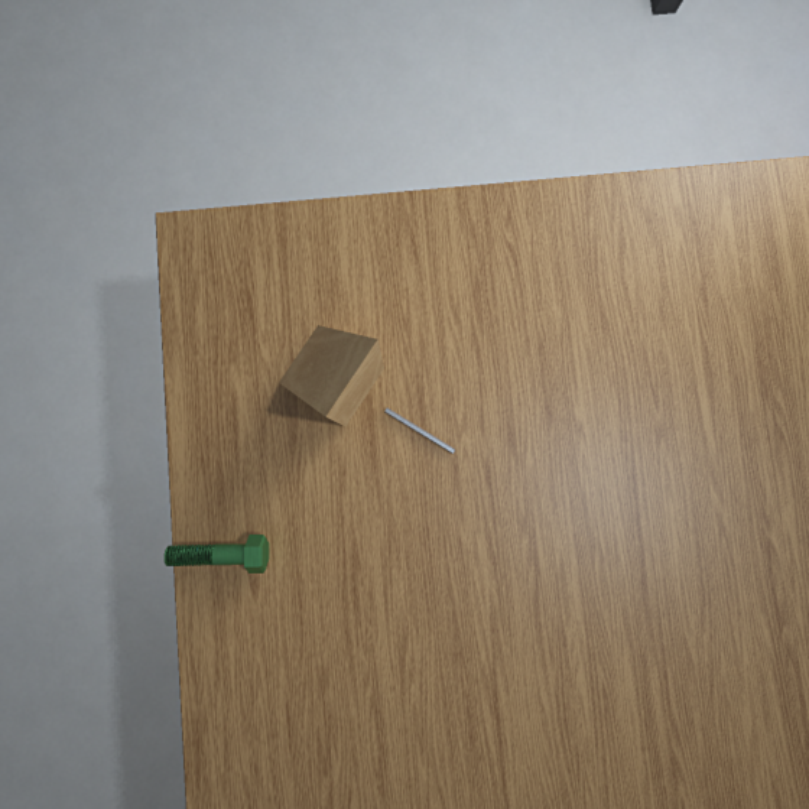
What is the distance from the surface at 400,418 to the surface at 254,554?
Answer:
18.5 centimetres.
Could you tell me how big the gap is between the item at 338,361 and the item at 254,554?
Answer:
12.7 centimetres.
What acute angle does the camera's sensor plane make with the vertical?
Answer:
85 deg.
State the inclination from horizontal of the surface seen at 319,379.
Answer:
60 deg.
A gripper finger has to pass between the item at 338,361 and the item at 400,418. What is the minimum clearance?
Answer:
2.4 centimetres.
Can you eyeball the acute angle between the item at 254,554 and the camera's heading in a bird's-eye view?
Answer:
87 deg.
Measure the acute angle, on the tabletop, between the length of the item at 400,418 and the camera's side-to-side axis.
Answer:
32 deg.
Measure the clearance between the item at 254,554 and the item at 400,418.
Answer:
16.3 centimetres.
